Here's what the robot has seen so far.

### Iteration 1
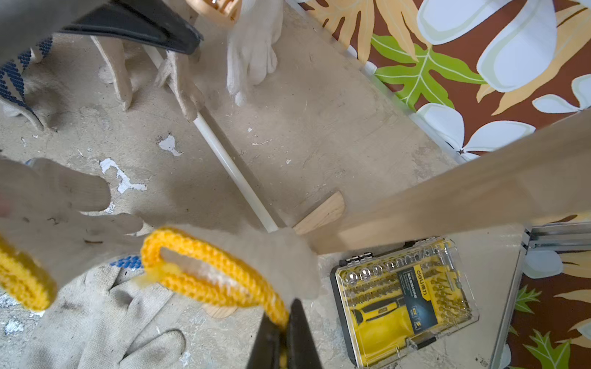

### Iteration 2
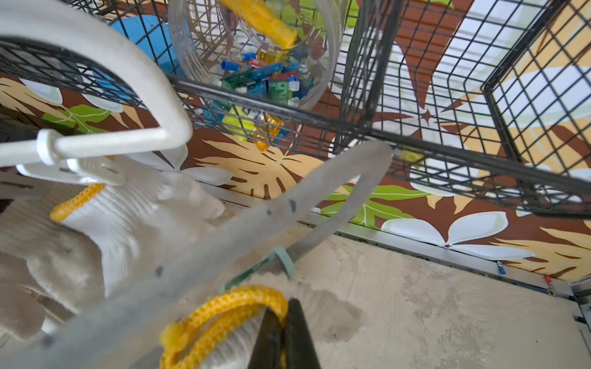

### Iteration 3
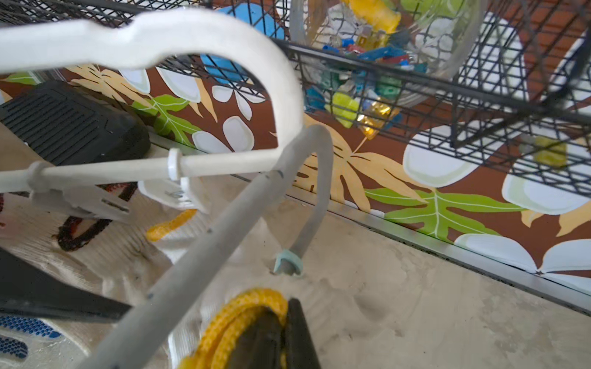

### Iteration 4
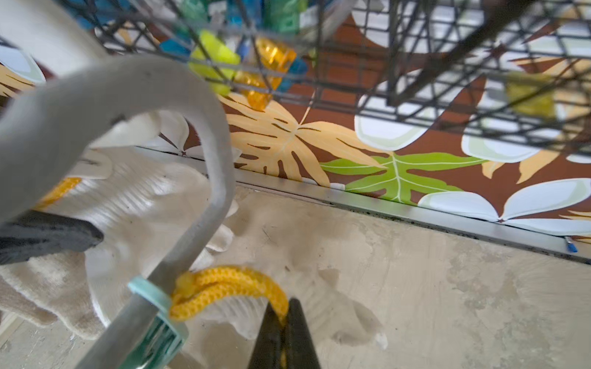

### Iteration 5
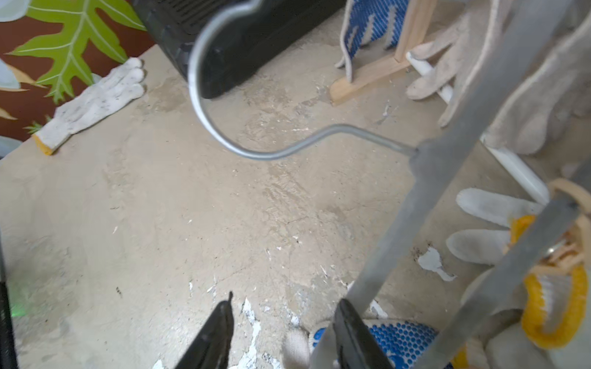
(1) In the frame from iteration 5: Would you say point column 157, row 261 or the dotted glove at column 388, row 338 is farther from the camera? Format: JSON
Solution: {"answer": "point column 157, row 261"}
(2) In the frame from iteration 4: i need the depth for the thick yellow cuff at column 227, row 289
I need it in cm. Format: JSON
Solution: {"answer_cm": 8.1}
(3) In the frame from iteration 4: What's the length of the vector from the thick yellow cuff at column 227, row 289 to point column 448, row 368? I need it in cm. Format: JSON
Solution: {"answer_cm": 31.1}
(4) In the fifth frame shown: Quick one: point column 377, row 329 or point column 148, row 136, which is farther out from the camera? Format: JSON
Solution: {"answer": "point column 148, row 136"}
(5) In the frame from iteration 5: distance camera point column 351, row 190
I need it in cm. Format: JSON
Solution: {"answer_cm": 27.8}
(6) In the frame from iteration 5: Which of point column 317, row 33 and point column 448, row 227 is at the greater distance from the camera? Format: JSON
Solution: {"answer": "point column 317, row 33"}
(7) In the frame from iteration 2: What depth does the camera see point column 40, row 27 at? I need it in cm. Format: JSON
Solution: {"answer_cm": 6.4}
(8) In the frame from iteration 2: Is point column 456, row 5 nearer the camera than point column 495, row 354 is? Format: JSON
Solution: {"answer": true}
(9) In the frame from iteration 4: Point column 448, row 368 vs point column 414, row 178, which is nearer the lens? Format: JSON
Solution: {"answer": "point column 448, row 368"}
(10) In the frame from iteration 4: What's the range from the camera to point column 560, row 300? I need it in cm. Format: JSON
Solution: {"answer_cm": 32.2}
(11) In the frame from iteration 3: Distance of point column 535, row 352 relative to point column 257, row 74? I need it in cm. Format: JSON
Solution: {"answer_cm": 44.7}
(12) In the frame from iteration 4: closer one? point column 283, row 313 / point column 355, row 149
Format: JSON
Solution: {"answer": "point column 283, row 313"}
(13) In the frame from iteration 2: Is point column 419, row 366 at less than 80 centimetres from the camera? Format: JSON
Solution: {"answer": true}
